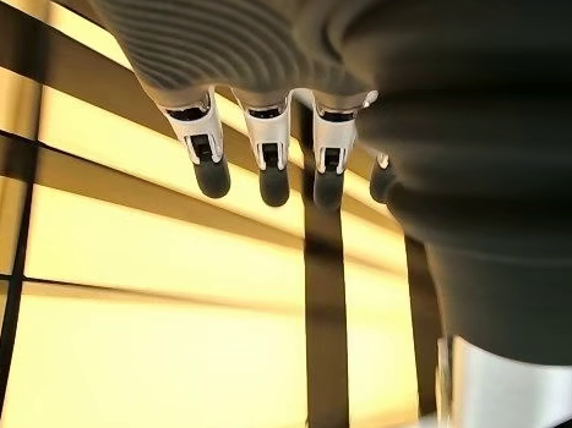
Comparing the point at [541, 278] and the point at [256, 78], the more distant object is the point at [256, 78].
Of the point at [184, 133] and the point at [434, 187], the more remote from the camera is the point at [184, 133].
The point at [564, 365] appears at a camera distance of 6.6 centimetres.
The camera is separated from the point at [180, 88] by 10.3 centimetres.
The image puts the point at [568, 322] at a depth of 6.2 centimetres.
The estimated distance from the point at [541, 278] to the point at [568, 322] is 1.1 centimetres.
